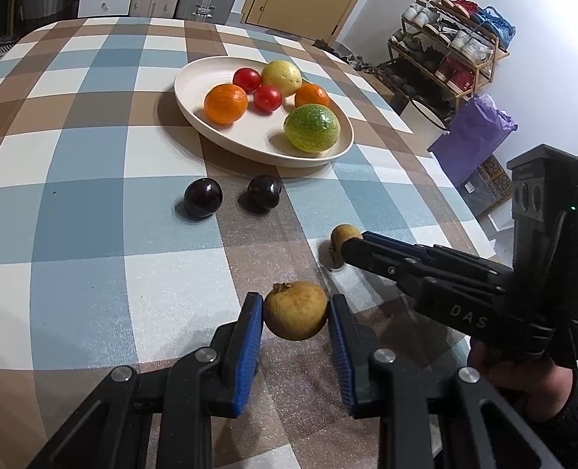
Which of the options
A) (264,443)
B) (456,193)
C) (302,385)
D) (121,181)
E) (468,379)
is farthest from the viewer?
(456,193)

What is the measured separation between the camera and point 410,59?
1.368 m

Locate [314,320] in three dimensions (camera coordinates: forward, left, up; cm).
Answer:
(11.3, -1.0, -3.5)

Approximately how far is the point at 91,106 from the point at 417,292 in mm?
302

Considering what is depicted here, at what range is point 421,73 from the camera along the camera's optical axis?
57.06 inches

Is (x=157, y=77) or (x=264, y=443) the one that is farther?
(x=157, y=77)

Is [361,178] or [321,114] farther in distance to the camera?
[361,178]

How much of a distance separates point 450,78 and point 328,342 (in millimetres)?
1603

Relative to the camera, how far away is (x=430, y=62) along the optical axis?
50.15 inches

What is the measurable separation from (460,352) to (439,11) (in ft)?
6.172

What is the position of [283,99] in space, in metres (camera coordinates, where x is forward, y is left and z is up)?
(0.319, 0.007, 0.165)

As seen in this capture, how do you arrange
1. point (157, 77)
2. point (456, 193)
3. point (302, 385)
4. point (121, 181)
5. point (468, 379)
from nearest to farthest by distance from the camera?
point (468, 379) → point (302, 385) → point (121, 181) → point (157, 77) → point (456, 193)

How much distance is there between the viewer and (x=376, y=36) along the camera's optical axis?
186.7cm

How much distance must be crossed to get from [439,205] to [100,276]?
1.232ft

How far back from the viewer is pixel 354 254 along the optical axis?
7.30 inches

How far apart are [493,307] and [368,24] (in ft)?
8.773

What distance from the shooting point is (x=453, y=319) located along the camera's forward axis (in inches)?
4.57

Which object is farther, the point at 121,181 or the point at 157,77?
the point at 157,77

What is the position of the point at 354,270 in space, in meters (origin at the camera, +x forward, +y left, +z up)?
(0.215, -0.050, -0.028)

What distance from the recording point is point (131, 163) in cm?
18.5

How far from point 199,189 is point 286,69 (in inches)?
7.80

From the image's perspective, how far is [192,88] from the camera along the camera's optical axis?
0.828ft

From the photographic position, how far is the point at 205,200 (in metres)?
0.175
